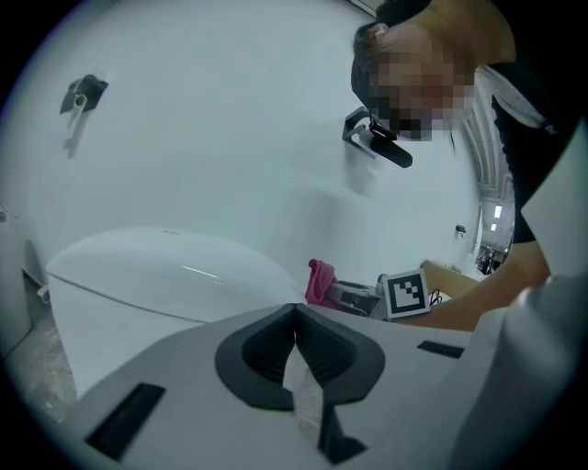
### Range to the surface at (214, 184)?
Close to 331 millimetres.

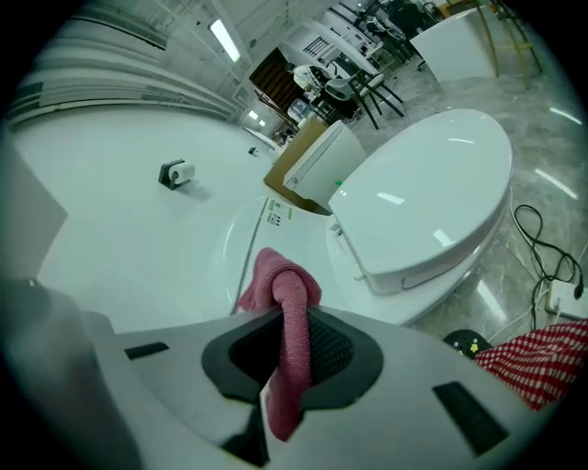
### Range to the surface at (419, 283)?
Close to 159 millimetres.

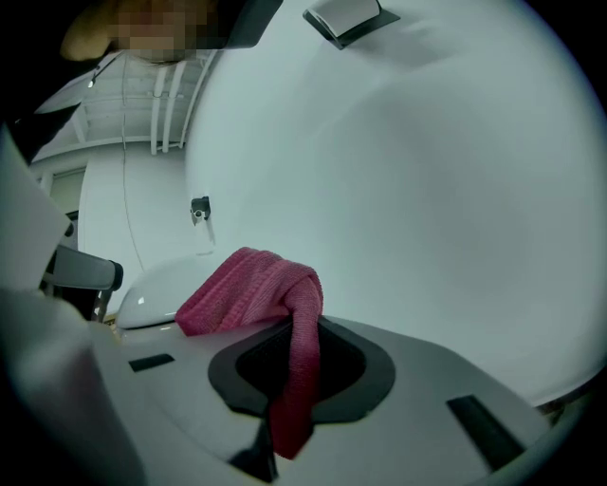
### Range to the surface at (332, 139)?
Close to 228 millimetres.

